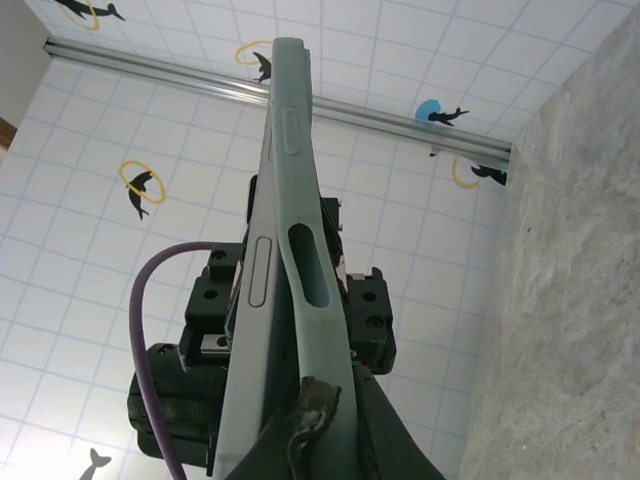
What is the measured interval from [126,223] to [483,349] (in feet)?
2.190

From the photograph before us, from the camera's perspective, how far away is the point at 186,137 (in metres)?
0.802

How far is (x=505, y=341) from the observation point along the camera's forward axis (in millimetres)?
556

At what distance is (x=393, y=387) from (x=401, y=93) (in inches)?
20.45

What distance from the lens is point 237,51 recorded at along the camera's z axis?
0.726m

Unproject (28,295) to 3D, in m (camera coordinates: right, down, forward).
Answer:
(-0.527, 0.101, 0.724)

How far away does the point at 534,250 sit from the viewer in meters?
0.536

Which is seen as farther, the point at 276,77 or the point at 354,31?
the point at 354,31

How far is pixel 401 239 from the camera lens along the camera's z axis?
29.69 inches

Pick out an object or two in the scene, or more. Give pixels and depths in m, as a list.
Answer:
- case wall (302, 210): 0.094 m

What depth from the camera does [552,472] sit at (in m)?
0.383

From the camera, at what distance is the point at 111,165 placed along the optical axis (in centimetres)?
78.5

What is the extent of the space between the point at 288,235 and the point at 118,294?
736mm

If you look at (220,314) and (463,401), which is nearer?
(220,314)

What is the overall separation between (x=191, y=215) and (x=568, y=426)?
0.659 meters

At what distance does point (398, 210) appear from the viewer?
0.769m

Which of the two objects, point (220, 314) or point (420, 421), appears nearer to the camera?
point (220, 314)

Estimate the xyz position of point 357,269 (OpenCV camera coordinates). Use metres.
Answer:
(0.069, 0.054, 0.740)
